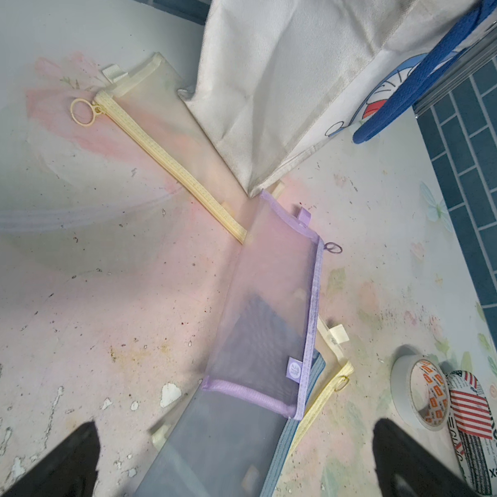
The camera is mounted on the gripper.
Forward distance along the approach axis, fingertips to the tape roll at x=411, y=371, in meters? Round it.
0.24 m
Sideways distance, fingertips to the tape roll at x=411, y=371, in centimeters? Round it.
right 26 cm
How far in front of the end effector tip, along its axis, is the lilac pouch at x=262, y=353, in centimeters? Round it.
18 cm
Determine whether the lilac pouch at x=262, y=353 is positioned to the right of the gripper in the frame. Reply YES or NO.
YES
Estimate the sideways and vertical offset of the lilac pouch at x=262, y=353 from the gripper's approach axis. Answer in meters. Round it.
right 0.03 m, down 0.14 m
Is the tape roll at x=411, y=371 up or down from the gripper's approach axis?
down
